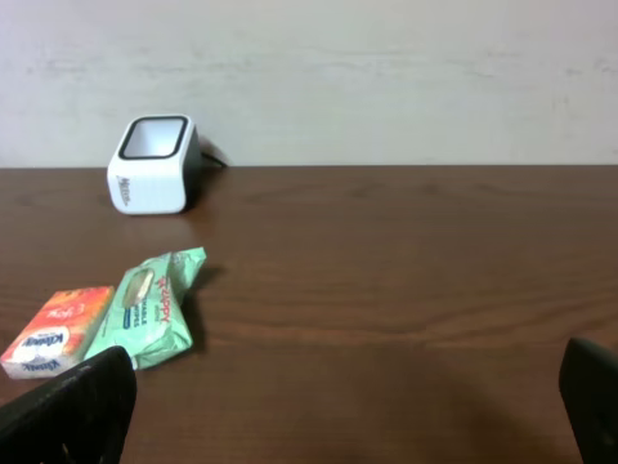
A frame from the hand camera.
Relative to the end effector, the teal packet falls on the left.
The side offset from the fingertips to the orange pack works out to 20 centimetres left.
The depth at the teal packet is 29 centimetres.
